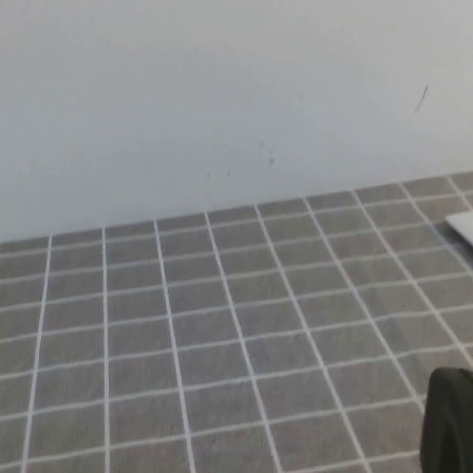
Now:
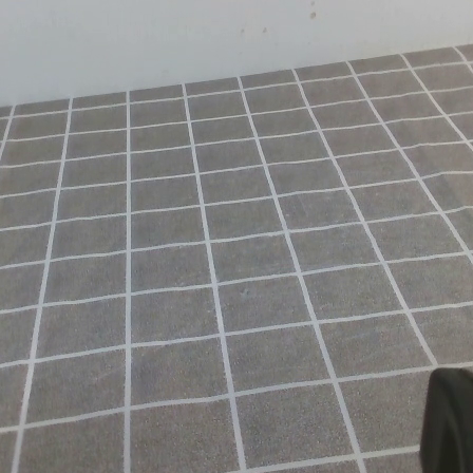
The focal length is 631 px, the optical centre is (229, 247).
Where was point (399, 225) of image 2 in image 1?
[352, 372]
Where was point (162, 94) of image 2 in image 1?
[135, 230]
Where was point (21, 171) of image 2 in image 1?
[3, 315]
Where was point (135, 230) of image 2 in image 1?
[110, 378]
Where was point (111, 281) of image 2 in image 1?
[87, 435]
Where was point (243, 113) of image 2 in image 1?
[210, 251]
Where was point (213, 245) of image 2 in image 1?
[183, 394]
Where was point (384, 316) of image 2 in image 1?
[339, 470]
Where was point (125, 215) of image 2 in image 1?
[101, 362]
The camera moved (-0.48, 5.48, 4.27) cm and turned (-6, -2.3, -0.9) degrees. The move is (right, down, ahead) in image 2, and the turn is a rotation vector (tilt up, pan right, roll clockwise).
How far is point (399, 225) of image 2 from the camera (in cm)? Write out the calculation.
Same point in image 1: (352, 372)
Lens distortion: small
Corrected for the turn = (352, 372) rotated by (6, 2.3, 0.9) degrees = (375, 307)
Parallax in y = 307 - 225 = 82 px
Pixels from centre = 307 - 247 = 60 px
Depth = (focal length × move down - pixels from centre × move ahead) / parallax = (631 × 5.48 - 60 × 4.27) / 82 = (3457.88 - 256.2) / 82 = 3201.68 / 82 = 39.0 cm
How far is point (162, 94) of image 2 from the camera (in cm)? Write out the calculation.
Same point in image 1: (135, 230)
Lens distortion: small
Corrected for the turn = (135, 230) rotated by (6, 2.3, 0.9) degrees = (161, 162)
Parallax in y = 162 - 94 = 68 px
Pixels from centre = 162 - 247 = -85 px
Depth = (focal length × move down - pixels from centre × move ahead) / parallax = (631 × 5.48 - (-85) × 4.27) / 68 = (3457.88 - (-362.95)) / 68 = 3820.83 / 68 = 56.2 cm
